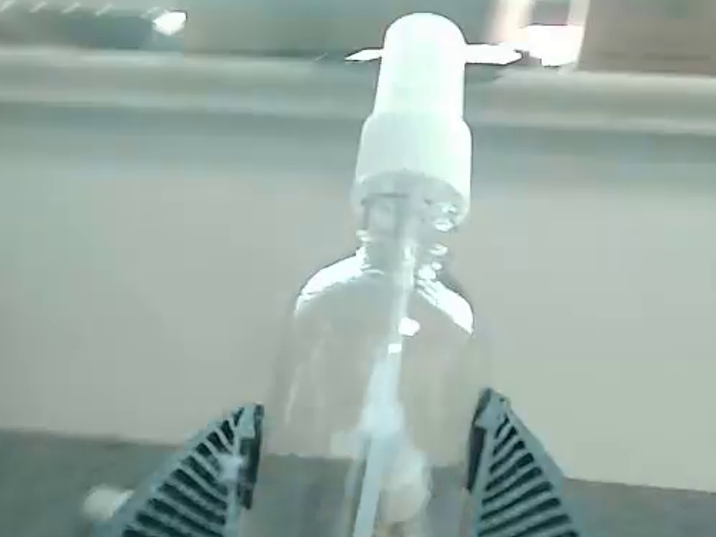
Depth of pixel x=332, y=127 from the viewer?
0.409 meters

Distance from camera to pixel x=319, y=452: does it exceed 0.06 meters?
Yes

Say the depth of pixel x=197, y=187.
0.436 meters

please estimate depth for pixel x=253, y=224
0.436 meters

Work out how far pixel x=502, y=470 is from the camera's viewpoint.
0.103 meters

